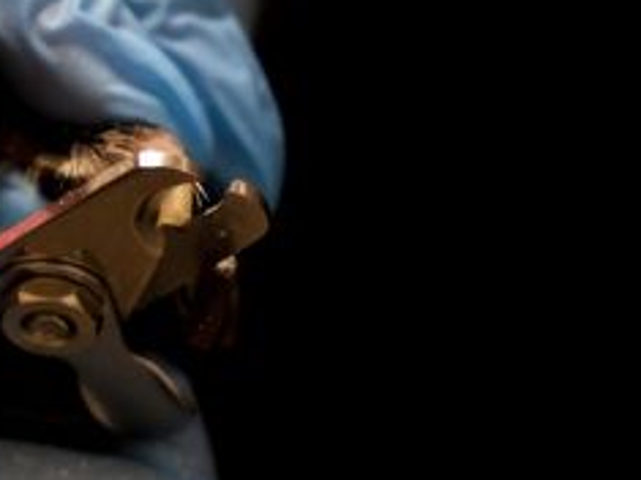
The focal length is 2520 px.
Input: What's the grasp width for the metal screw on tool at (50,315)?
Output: 1.1 centimetres.
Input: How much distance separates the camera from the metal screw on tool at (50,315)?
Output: 29.0 centimetres.
